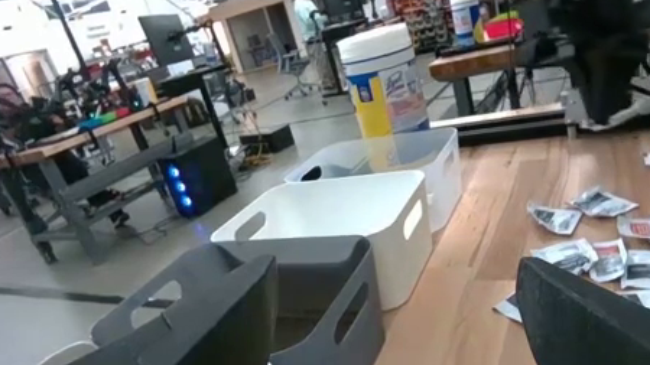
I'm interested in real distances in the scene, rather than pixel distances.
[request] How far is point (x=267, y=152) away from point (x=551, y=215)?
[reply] Roughly 4.28 m in a straight line.
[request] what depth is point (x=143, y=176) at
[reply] Close to 4.05 m.
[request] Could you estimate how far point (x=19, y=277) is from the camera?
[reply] I'd estimate 3.47 m.
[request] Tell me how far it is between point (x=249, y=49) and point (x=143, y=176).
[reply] About 2.40 m, straight-line.
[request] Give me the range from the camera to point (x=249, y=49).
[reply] About 5.77 m from the camera.
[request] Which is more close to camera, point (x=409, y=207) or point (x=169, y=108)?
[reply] Closer: point (x=409, y=207)
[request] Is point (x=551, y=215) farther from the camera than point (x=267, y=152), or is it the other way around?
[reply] Point (x=267, y=152) lies farther out.
